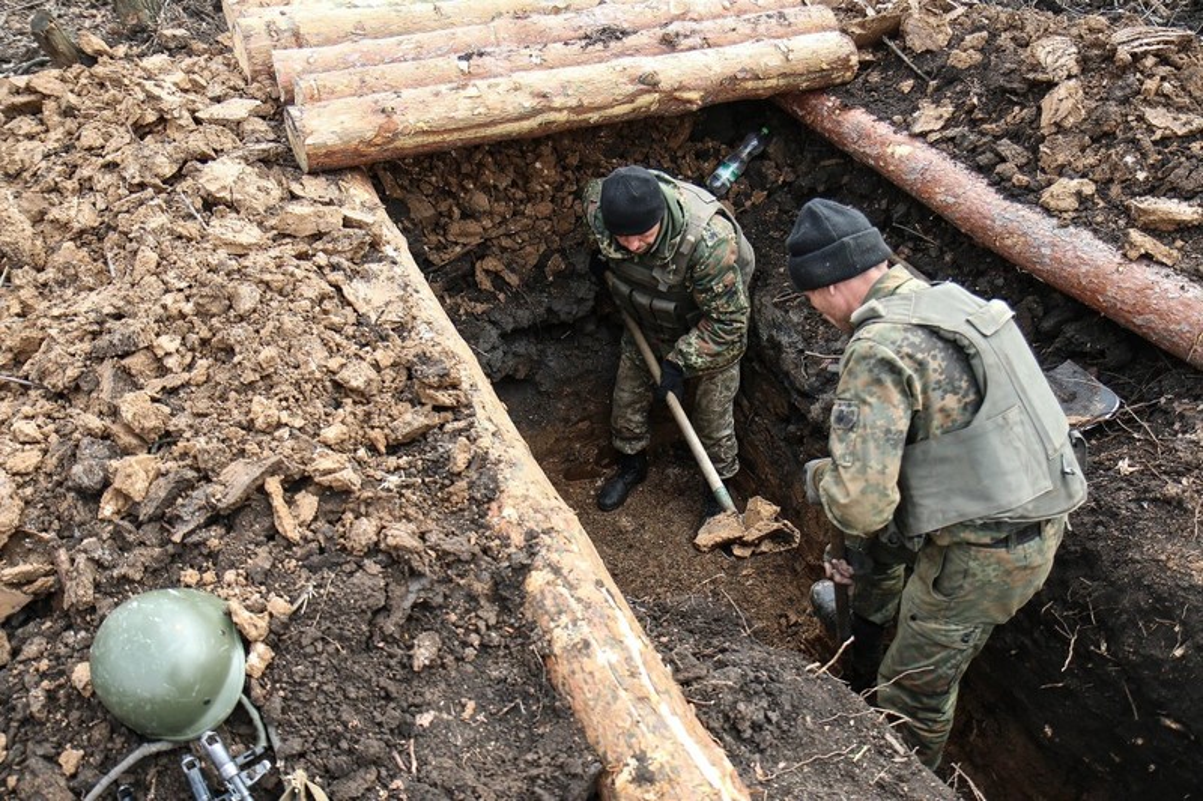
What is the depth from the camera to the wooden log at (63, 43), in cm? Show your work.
Edge pixels: (37, 10), (90, 64)
True size across the line of sight ≈ 35.4 cm
Apparent size = √((90 - 37)² + (64 - 10)²) = 76 px
Focal length ≈ 930 px
Depth = focal length × true size / apparent size = 930 × 35.4 / 76 = 433.2 cm
